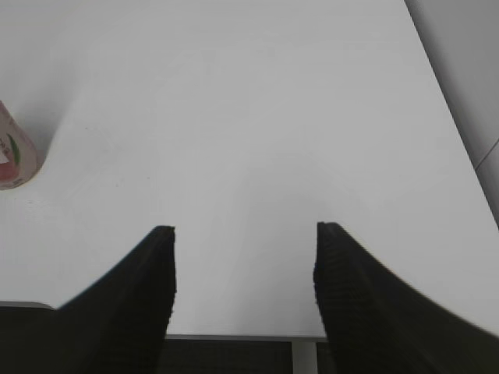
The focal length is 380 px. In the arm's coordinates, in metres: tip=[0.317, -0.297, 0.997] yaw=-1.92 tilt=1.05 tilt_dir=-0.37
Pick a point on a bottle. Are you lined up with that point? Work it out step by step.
Bottle: pixel (19, 165)
Going straight down, the gripper lands at: (230, 371)
Gap right in the image ≈ -0.218 m
Gap up in the image ≈ 0.189 m
Image right, in the arm's axes = (cos(yaw), sin(yaw)) = (cos(-1.92), sin(-1.92)) = (-0.342, -0.940)
Image up, in the arm's axes = (-sin(yaw), cos(yaw)) = (0.940, -0.342)
Move = gap right · image right + gap up · image up = -0.218 · (-0.342, -0.940) + 0.189 · (0.940, -0.342) = (0.252, 0.140) m
Goal = tip + move = (0.317, -0.297) + (0.252, 0.140) = (0.569, -0.157) m
Distance to move = √(0.252² + 0.140²) = 0.288 m
Lined up (within 0.02 m)? 0.288 ≥ 0.02, so no
